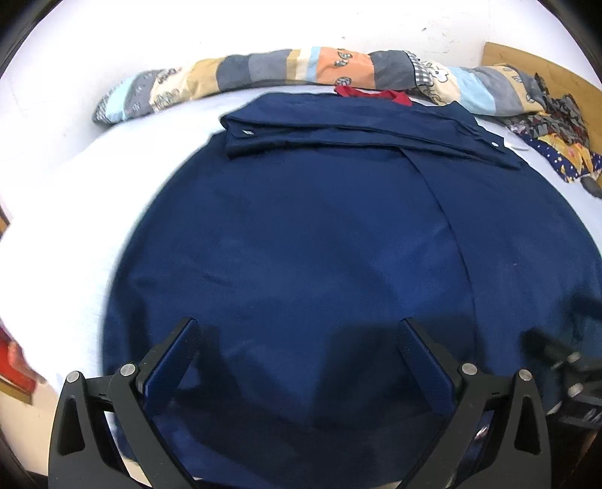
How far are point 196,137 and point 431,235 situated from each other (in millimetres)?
361

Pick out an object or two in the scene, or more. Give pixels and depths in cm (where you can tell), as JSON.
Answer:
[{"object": "wooden board", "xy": [527, 64]}, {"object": "large navy blue garment", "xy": [320, 233], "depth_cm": 15.6}, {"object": "white bed", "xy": [75, 233]}, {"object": "long patchwork cushion", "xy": [301, 72], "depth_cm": 55.8}]

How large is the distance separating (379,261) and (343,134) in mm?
192

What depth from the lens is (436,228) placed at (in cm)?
15.3

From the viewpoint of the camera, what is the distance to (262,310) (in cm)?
12.4

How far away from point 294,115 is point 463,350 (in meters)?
0.331

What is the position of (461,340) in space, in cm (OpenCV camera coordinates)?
(9.3, 5.2, 10.1)

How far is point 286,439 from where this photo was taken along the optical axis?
0.269 ft

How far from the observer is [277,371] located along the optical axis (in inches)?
4.05

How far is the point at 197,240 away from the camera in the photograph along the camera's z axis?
0.505ft

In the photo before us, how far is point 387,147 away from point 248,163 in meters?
0.162

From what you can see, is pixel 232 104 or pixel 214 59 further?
pixel 214 59

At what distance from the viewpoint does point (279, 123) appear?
0.272 m

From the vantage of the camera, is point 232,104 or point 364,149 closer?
point 364,149

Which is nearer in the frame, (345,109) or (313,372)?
(313,372)

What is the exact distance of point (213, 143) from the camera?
0.255 metres

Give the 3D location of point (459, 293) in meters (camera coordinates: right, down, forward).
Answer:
(0.102, 0.028, 0.119)

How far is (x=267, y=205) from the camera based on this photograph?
0.177 metres
